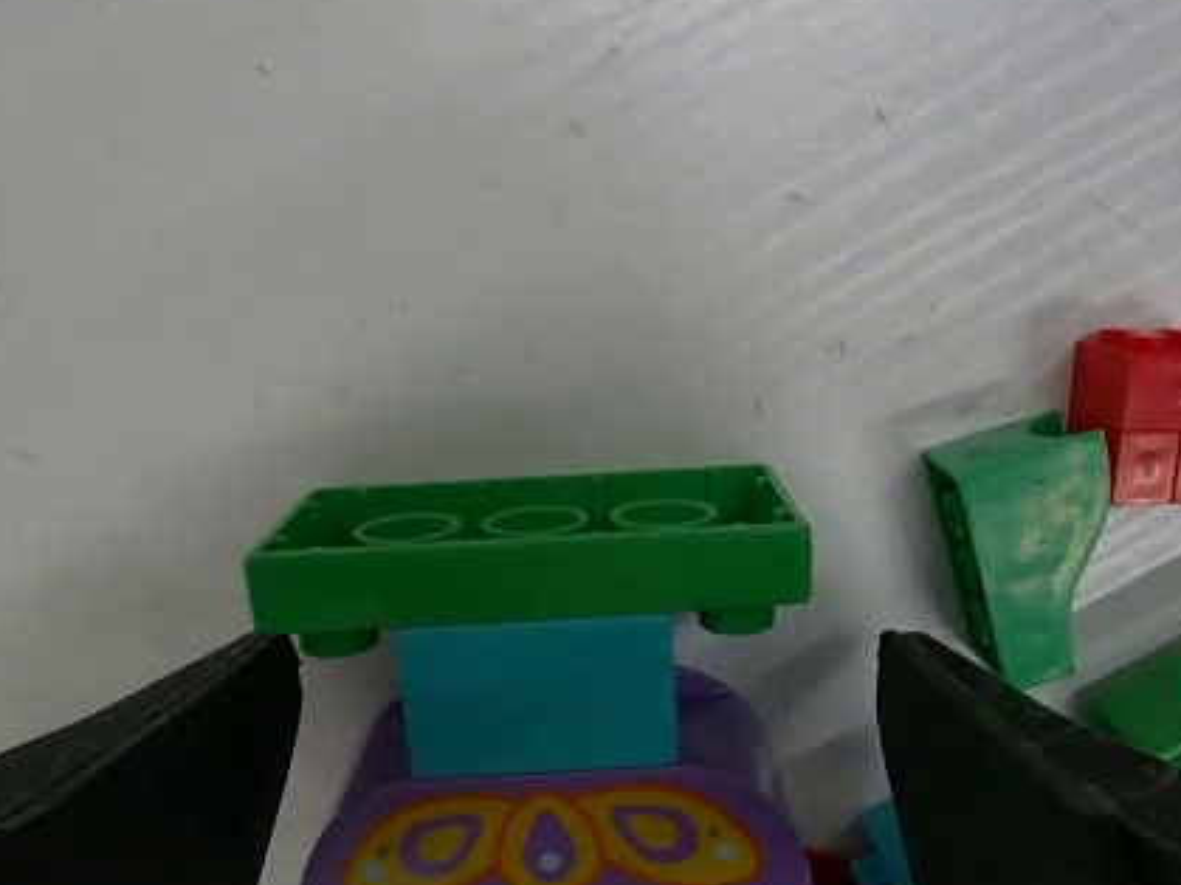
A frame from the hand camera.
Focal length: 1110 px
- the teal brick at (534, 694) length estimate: 3.0 cm
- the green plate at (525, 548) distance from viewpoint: 11.6 cm
